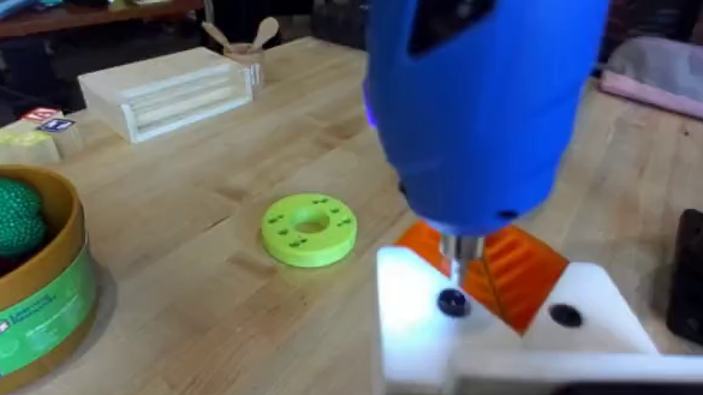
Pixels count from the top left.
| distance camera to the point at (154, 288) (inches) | 14.5 |
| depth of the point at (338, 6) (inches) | 35.7 |
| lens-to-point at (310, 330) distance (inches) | 13.5 |
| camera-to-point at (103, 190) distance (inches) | 18.6 |
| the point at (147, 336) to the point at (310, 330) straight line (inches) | 4.8 |
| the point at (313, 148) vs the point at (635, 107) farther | point at (635, 107) |
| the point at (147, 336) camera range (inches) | 13.0 |
